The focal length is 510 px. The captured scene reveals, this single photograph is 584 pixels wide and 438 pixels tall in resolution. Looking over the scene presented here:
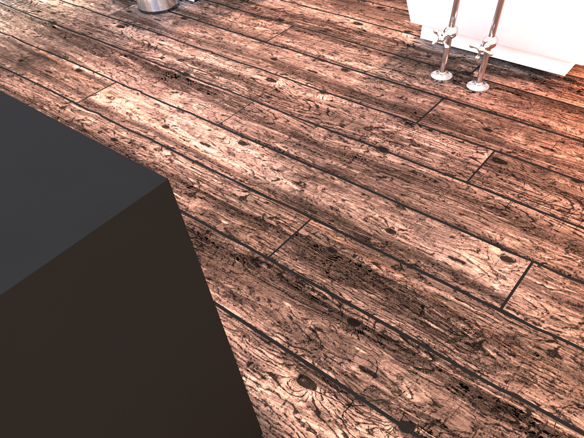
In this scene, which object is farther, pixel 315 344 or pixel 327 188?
pixel 327 188

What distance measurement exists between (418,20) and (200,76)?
0.98 meters

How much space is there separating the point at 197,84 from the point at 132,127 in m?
0.37

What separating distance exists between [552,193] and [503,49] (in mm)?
803

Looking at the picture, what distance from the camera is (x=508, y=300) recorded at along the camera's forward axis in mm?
1316

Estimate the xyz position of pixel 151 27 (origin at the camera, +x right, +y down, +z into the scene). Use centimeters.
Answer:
(-71, -107, 256)

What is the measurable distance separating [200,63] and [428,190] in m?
1.25

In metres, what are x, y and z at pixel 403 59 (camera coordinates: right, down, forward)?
(0.49, -0.78, 2.20)

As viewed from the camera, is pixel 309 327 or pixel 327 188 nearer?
pixel 309 327

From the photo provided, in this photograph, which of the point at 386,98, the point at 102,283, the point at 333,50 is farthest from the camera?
the point at 333,50

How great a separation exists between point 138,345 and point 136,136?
1.49m

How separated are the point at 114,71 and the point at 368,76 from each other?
113cm

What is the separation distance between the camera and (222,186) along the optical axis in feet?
5.51

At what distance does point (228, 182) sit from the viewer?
1691mm

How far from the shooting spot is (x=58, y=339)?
456mm

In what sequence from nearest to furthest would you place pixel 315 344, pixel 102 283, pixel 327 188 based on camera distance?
pixel 102 283 < pixel 315 344 < pixel 327 188

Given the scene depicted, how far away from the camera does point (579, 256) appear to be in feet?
4.59

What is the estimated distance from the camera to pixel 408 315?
130 cm

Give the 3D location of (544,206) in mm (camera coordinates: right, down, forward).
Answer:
(768, -99, 1535)

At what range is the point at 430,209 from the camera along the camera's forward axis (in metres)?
1.55

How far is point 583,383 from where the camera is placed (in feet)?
3.81

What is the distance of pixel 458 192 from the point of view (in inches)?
62.9

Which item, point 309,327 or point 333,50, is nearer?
point 309,327
